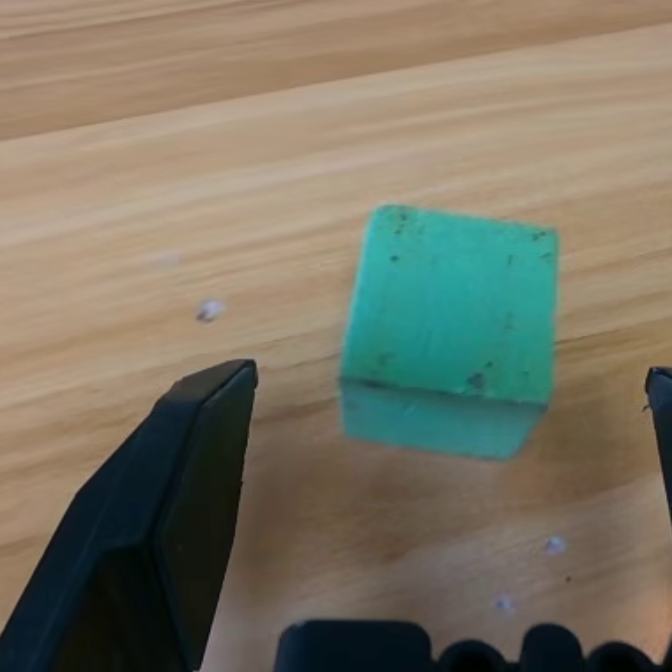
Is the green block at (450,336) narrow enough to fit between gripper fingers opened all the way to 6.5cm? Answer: yes
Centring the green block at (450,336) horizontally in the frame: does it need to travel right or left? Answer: left
